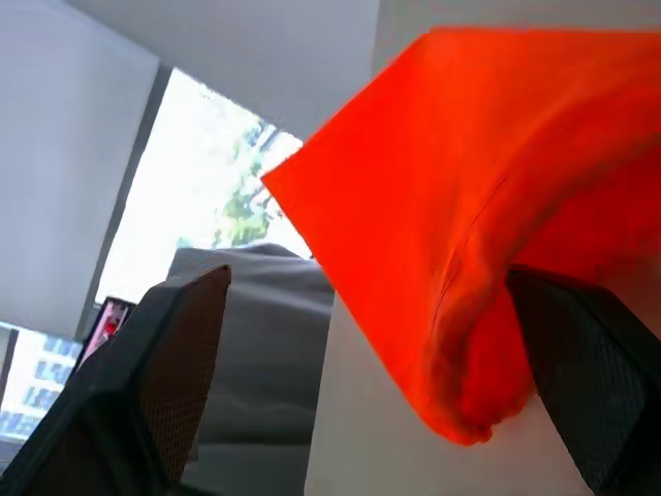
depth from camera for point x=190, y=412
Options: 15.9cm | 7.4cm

7.4cm

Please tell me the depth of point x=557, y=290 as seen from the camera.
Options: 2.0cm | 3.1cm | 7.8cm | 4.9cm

7.8cm

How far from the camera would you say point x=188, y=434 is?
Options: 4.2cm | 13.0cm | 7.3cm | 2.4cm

7.3cm

